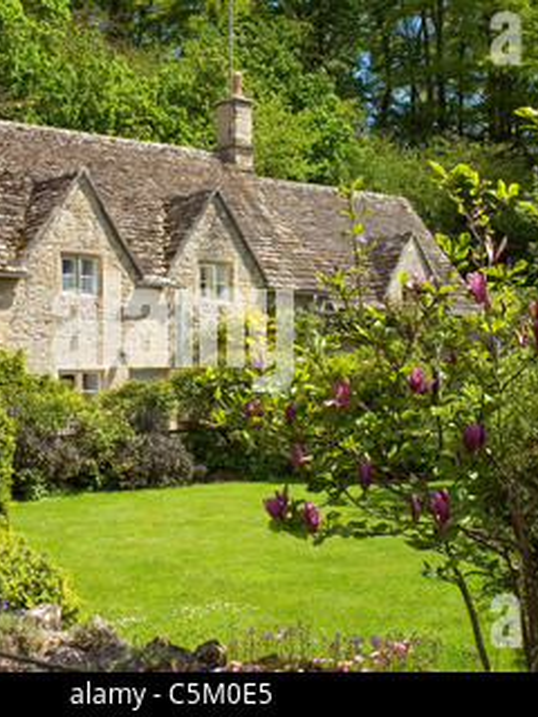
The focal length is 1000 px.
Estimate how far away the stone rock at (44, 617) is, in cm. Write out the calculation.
Endpoints: (22, 614), (61, 614)
True size: about 23.6 cm
Size in the image = 61 - 22 = 39 px
Depth = focal length * true size / size in the image = 1000 * 23.6 / 39 = 605.1 cm
